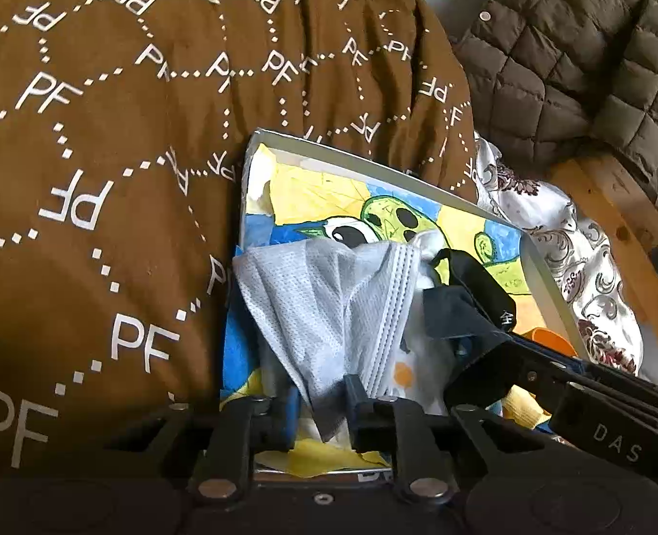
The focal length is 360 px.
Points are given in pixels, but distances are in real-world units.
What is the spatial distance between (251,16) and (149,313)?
0.257 m

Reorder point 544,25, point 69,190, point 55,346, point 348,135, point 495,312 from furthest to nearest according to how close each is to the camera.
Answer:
1. point 544,25
2. point 348,135
3. point 495,312
4. point 69,190
5. point 55,346

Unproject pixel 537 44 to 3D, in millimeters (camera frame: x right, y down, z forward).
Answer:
(388, -428, 496)

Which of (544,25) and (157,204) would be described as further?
(544,25)

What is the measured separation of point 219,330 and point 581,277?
20.33 inches

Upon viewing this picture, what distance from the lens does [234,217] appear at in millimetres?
242

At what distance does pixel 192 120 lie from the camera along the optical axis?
226 mm

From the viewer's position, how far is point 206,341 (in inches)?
6.37

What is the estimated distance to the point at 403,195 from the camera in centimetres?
35.6

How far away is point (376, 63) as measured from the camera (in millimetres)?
324

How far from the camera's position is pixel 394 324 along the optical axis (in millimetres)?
147

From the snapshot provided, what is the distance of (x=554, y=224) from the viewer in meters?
0.472

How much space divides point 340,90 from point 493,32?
0.477 m

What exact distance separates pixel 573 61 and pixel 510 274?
483 mm

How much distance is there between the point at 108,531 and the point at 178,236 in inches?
6.03

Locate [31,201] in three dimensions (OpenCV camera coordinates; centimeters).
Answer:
(-13.7, -3.4, 12.3)

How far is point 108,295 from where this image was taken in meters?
0.140

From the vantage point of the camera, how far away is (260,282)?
0.480 feet

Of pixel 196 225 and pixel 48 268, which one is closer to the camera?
pixel 48 268

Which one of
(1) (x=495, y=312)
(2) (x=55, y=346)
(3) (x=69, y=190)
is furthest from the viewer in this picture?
(1) (x=495, y=312)

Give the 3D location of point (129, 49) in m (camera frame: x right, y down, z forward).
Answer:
(-0.123, -0.140, 0.171)

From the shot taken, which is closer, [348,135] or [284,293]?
[284,293]

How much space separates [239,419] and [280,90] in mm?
277
